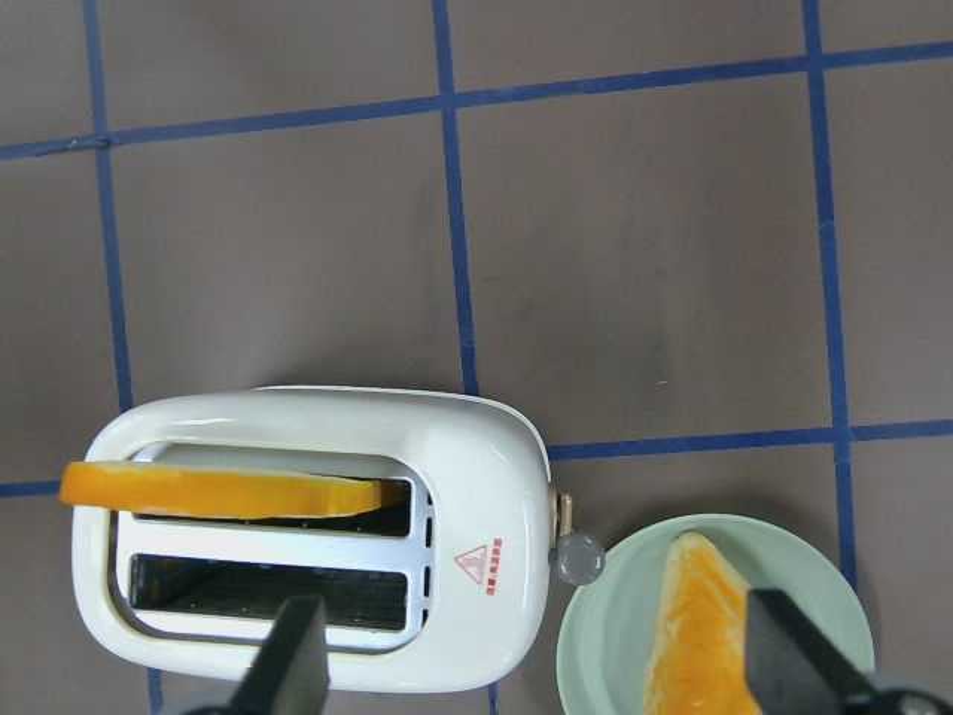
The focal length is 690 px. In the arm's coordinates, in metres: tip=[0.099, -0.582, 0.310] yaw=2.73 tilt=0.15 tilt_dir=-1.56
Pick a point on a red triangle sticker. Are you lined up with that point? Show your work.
Red triangle sticker: at (471, 559)
Spot straight below the gripper: (529, 497)
Error right in the image: about -0.026 m
Error up in the image: about -0.027 m
Image right, in the arm's axes = (cos(yaw), sin(yaw)) = (cos(2.73), sin(2.73)) = (-0.916, 0.400)
Image up, in the arm's axes = (-sin(yaw), cos(yaw)) = (-0.400, -0.916)
Move = error right * image right + error up * image up = -0.026 * (-0.916, 0.400) + (-0.027) * (-0.400, -0.916) = (0.035, 0.014) m
New position = tip + move = (0.099, -0.582) + (0.035, 0.014) = (0.134, -0.568) m
Length of the move = sqrt(0.035^2 + 0.014^2) = 0.038 m
Lined up (within 0.02 m)? 0.038 >= 0.02, so no
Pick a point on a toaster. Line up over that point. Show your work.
Toaster: at (432, 581)
Spot straight below the gripper: (529, 497)
Error right in the image: about -0.044 m
Error up in the image: about -0.037 m
Image right, in the arm's axes = (cos(yaw), sin(yaw)) = (cos(2.73), sin(2.73)) = (-0.916, 0.400)
Image up, in the arm's axes = (-sin(yaw), cos(yaw)) = (-0.400, -0.916)
Move = error right * image right + error up * image up = -0.044 * (-0.916, 0.400) + (-0.037) * (-0.400, -0.916) = (0.055, 0.016) m
New position = tip + move = (0.099, -0.582) + (0.055, 0.016) = (0.154, -0.566) m
Length of the move = sqrt(0.055^2 + 0.016^2) = 0.057 m
Lined up before the move (within 0.02 m)? 0.057 >= 0.02, so no
